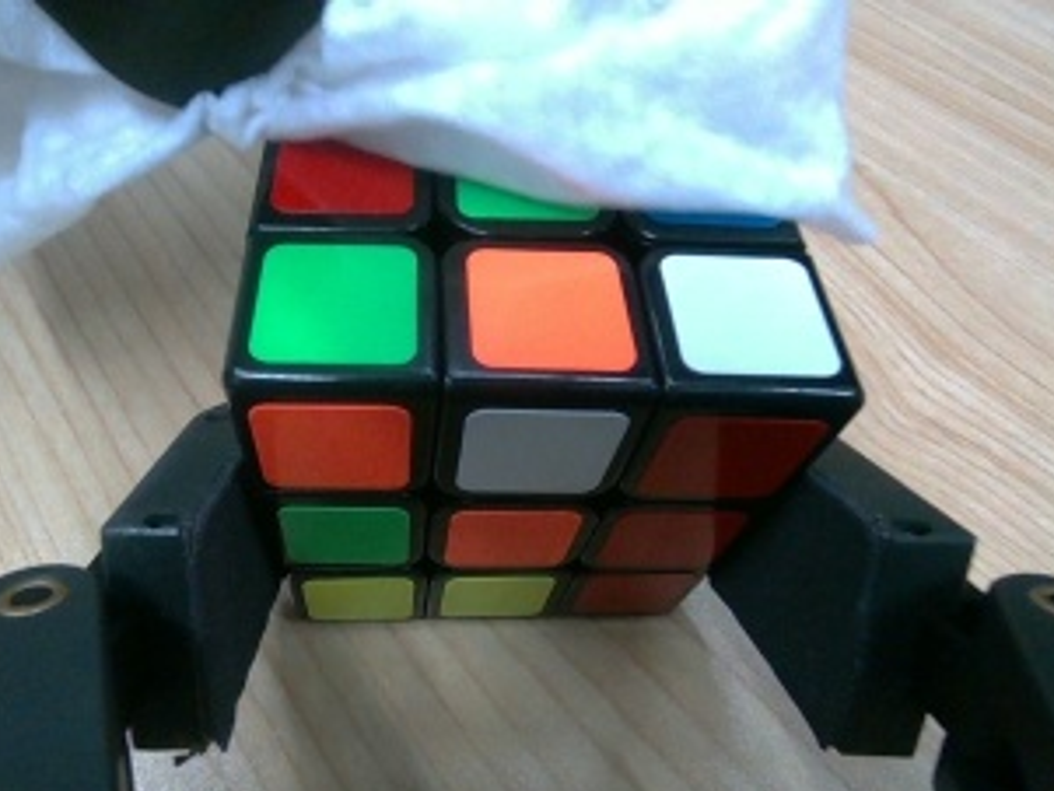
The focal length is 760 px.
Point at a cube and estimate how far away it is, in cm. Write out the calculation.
Pixel: (537, 404)
Opposite edges: (224, 363), (803, 466)
Apparent span = sqrt((803 - 224)**2 + (466 - 363)**2) = 588 px
True span ~ 5.1 cm
Depth = focal length * true span / apparent span = 760 * 5.1 / 588 = 6.6 cm
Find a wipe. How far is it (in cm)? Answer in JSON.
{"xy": [467, 82], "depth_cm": 6.2}
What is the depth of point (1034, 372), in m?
0.138
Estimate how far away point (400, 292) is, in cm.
6.3
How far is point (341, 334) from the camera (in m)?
0.061
